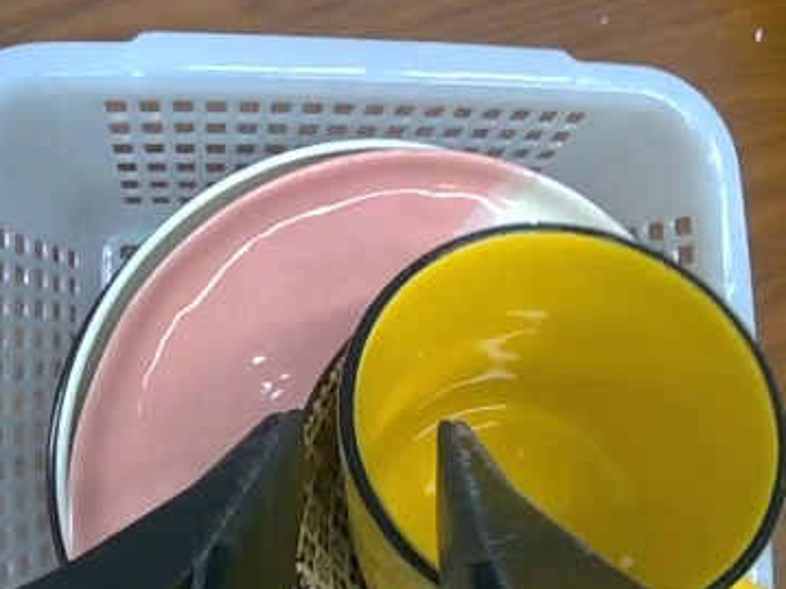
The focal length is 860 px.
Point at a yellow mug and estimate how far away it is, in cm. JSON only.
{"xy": [576, 419], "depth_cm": 21.7}
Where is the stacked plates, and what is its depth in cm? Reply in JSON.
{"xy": [215, 331], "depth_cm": 25.2}
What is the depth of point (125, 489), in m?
0.24
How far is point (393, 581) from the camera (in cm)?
16.9
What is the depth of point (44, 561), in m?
0.28
